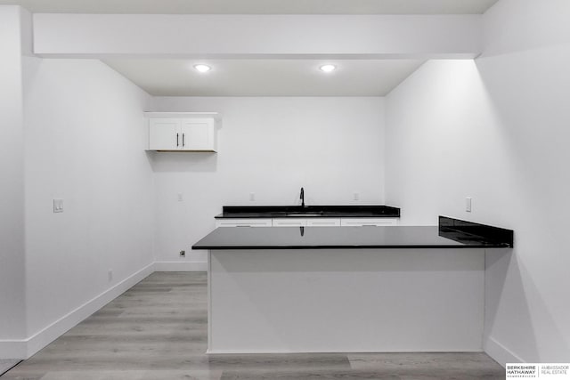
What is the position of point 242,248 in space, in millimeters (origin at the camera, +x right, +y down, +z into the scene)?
(-262, 364, 1979)

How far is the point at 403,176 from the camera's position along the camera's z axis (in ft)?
12.7

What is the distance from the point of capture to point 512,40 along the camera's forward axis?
6.64ft

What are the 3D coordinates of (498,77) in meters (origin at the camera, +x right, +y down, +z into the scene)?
(1.44, -0.76, 2.16)

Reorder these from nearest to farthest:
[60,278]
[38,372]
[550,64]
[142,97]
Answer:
[550,64]
[38,372]
[60,278]
[142,97]

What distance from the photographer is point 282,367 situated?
84.5 inches

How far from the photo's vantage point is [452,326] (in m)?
2.34

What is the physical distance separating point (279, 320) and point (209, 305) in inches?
20.1

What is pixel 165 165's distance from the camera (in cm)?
463

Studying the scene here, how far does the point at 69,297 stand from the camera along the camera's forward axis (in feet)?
9.17

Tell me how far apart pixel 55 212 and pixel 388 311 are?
2746 millimetres

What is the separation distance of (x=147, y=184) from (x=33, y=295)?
2.22 meters

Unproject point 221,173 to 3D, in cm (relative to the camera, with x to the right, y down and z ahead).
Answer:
(-93, -25, 465)

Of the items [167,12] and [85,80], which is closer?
[167,12]

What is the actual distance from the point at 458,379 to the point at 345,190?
2.92 m

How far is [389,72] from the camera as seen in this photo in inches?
141

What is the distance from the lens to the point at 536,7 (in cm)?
184

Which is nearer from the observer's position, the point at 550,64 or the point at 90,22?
the point at 550,64

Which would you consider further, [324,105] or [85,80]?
[324,105]

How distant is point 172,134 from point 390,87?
9.76 ft

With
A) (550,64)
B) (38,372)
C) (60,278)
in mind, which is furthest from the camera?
(60,278)

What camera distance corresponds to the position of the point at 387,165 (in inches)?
177

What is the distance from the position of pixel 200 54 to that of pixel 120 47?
1.86 feet
